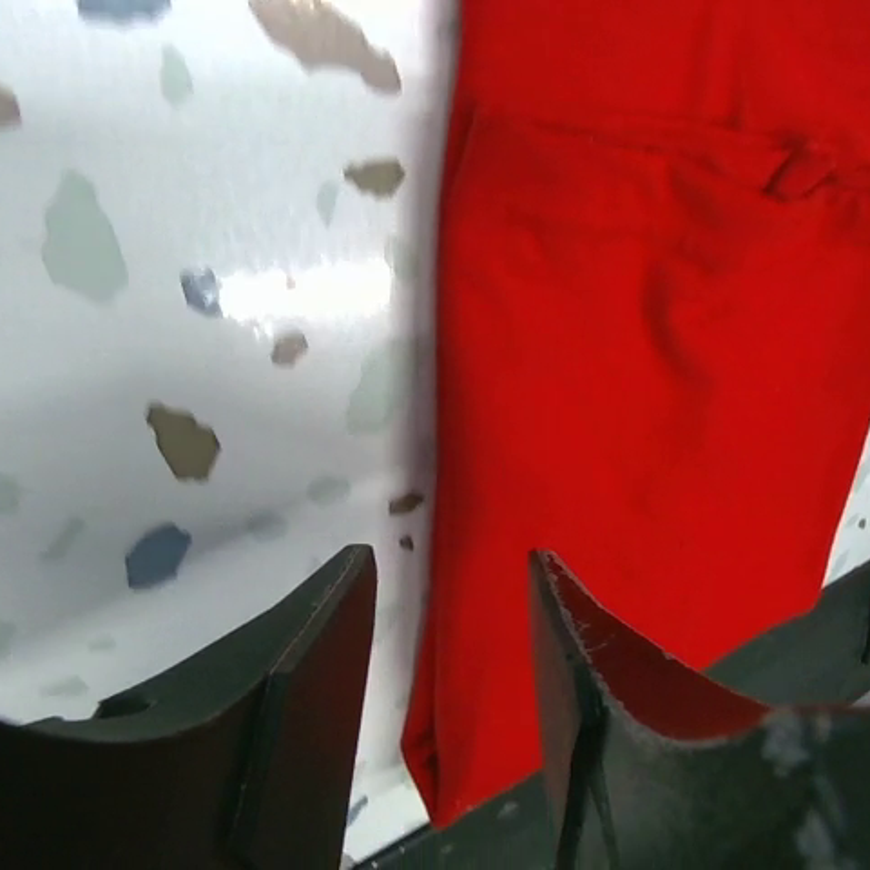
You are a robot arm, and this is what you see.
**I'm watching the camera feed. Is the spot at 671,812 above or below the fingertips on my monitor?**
below

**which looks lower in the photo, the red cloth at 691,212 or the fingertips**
the fingertips

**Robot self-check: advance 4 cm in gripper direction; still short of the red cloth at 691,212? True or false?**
true

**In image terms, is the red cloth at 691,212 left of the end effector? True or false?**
false

